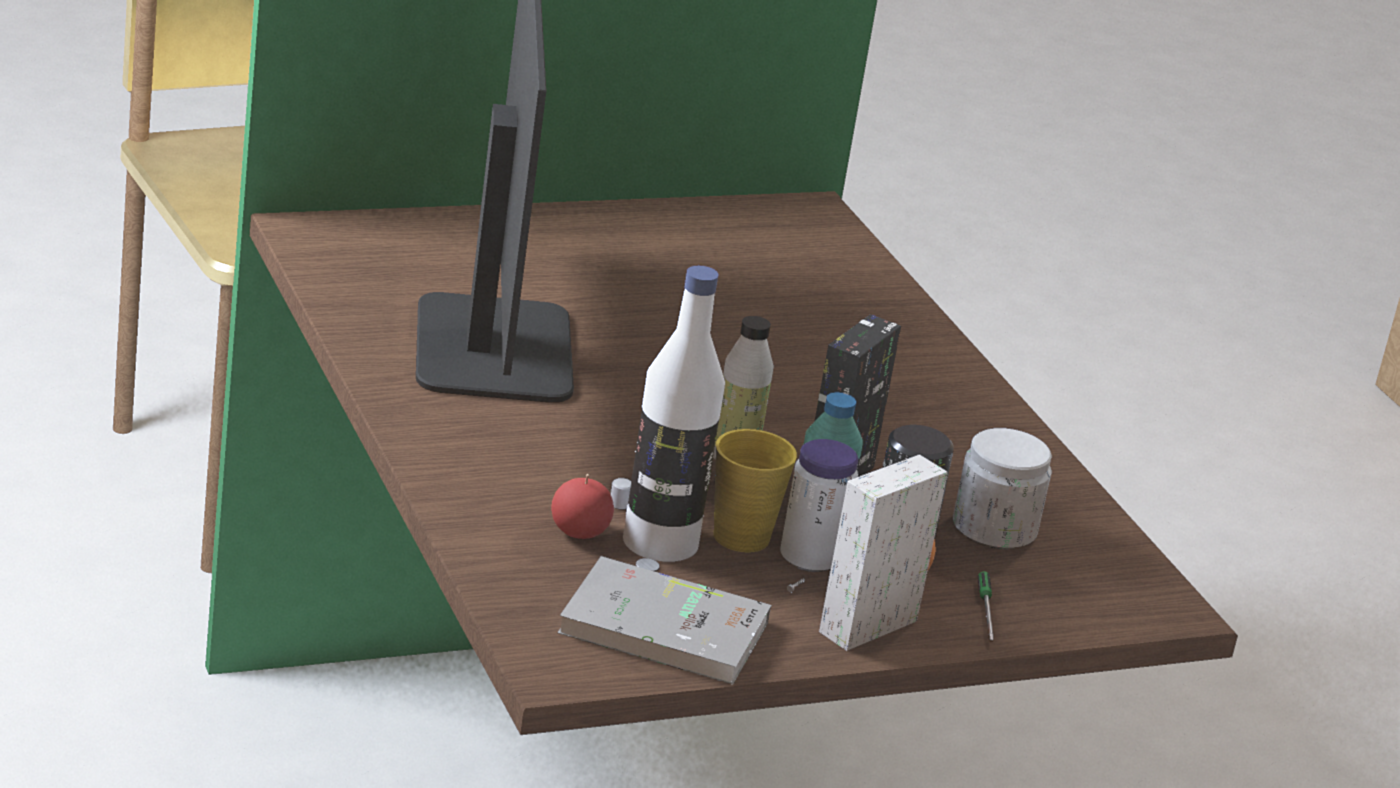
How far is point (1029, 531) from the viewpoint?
3091 millimetres

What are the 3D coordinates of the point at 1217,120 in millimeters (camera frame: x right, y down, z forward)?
(1022, -540, 5967)

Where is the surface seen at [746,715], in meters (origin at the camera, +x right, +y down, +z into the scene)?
(0.060, 0.418, 3.923)

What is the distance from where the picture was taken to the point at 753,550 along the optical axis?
9.909 feet

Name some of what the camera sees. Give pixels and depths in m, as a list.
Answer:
- bottle (747, 379): 3.118 m
- box (882, 551): 2.852 m

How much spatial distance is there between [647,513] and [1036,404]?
193.2cm

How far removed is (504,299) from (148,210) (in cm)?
196.5

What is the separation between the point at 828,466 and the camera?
2944mm

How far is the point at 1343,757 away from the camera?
158.78 inches

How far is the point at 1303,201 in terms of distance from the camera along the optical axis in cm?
567.1

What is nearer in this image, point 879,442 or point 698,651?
point 698,651

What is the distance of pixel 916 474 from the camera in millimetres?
2856

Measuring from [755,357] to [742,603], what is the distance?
1.060 ft

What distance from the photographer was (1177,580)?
308.9cm

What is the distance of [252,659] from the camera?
3.85m

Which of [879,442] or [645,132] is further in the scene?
[645,132]

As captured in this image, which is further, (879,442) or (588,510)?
(879,442)

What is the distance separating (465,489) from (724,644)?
368 mm
